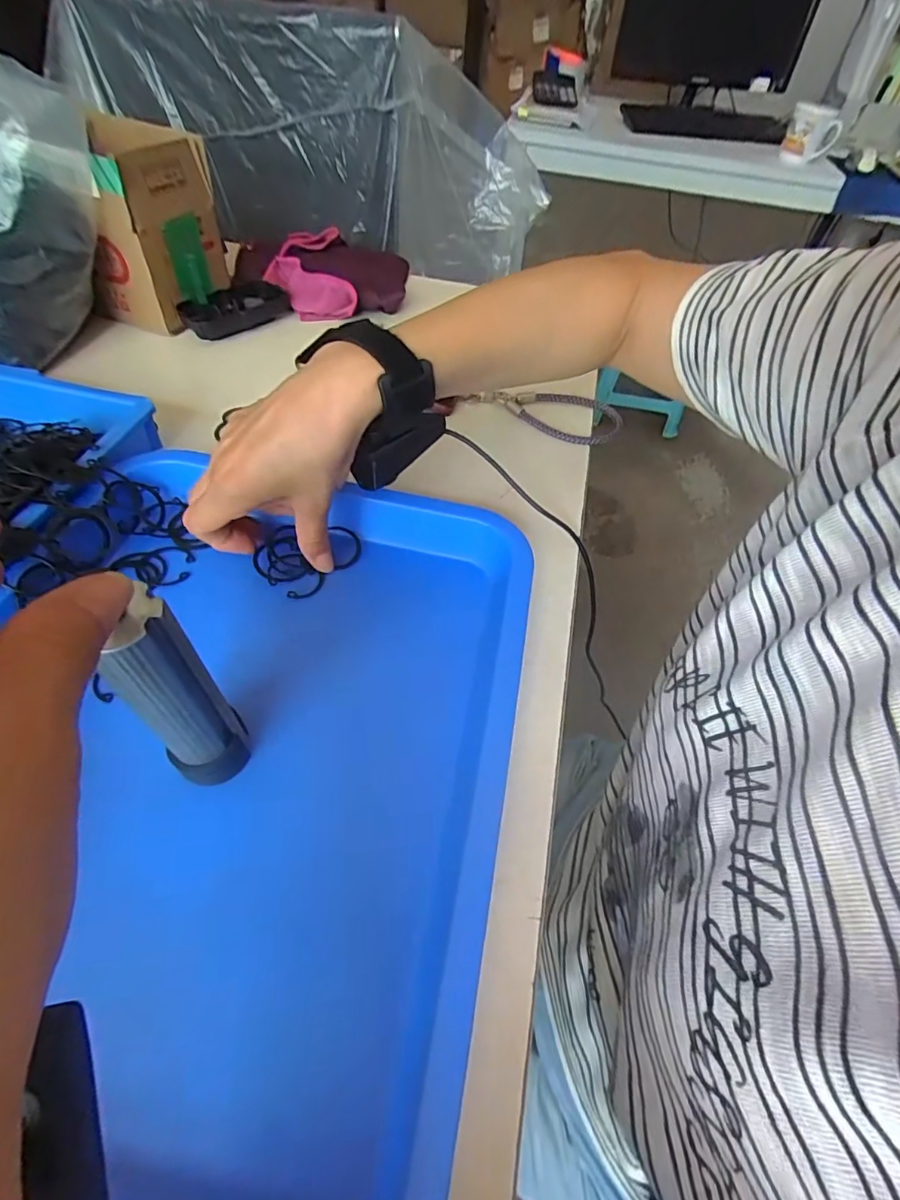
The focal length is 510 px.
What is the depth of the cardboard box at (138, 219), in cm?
50.8
